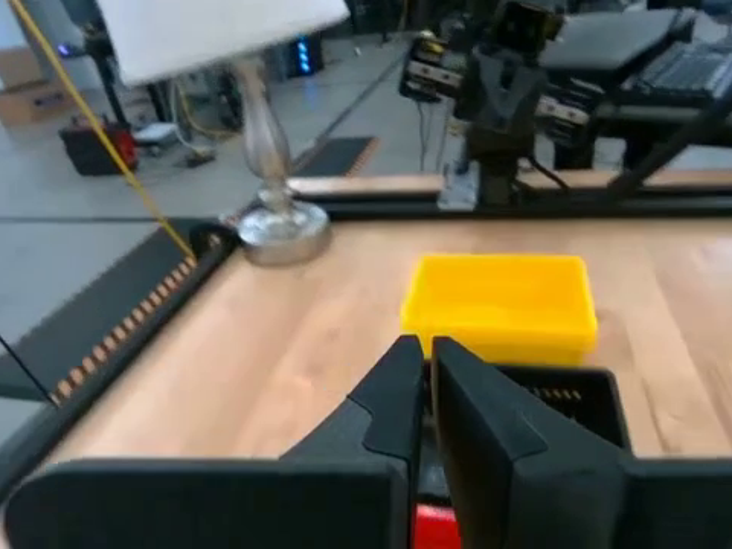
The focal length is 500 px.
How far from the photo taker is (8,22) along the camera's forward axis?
17.054 feet

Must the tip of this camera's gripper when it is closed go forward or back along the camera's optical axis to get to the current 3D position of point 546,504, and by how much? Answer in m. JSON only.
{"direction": "back", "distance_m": 0.059}

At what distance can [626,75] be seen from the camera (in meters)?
0.880

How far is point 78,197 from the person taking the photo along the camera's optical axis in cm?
366.1

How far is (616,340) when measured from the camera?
452 mm

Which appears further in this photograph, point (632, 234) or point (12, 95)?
point (12, 95)

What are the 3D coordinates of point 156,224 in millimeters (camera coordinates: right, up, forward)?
(-1269, 300, 3024)

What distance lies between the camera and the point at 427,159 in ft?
10.893

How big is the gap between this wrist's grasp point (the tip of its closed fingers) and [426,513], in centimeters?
18.3

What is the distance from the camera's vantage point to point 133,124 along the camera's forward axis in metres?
4.841

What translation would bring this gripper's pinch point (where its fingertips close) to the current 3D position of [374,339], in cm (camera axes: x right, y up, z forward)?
(-0.4, -4.6, 39.4)

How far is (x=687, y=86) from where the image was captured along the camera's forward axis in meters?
0.806

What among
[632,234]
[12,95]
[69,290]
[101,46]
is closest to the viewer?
[632,234]

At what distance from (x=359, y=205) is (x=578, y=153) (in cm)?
40.0

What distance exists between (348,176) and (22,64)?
446.7 centimetres

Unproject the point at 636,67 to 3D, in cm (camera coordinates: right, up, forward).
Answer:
(50.7, 38.7, 90.7)

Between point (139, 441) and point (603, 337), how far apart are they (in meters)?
0.427

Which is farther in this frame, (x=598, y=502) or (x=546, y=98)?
(x=546, y=98)

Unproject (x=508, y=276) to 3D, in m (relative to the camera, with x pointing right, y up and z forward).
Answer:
(0.136, -0.002, 0.468)

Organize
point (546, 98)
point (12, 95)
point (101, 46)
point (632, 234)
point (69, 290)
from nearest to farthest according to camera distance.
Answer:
point (546, 98) < point (632, 234) < point (69, 290) < point (101, 46) < point (12, 95)

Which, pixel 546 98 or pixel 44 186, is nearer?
pixel 546 98

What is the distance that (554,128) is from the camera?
0.465 m

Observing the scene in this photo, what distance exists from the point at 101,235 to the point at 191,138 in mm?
1885

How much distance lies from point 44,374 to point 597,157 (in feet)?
6.527

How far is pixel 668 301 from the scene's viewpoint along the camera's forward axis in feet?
1.610

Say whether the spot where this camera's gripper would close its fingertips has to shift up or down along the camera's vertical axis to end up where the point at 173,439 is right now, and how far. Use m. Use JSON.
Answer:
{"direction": "down", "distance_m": 0.120}

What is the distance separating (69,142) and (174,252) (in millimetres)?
2027
